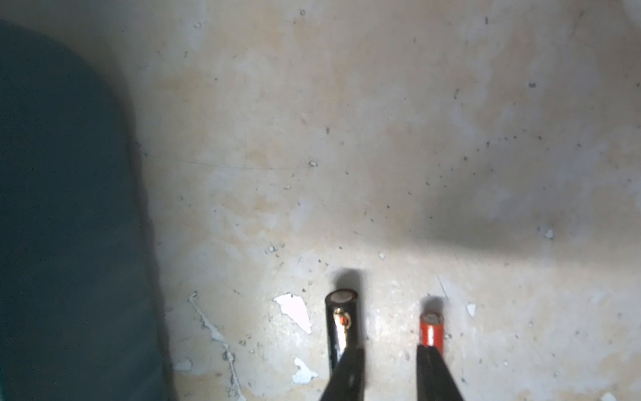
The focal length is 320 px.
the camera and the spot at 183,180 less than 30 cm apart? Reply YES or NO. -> YES
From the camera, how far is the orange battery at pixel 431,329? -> 13 cm
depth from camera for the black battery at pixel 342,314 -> 13 cm
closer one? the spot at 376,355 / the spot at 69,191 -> the spot at 69,191
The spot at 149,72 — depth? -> 15 cm
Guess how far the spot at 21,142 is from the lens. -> 10 cm
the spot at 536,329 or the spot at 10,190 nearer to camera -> the spot at 10,190
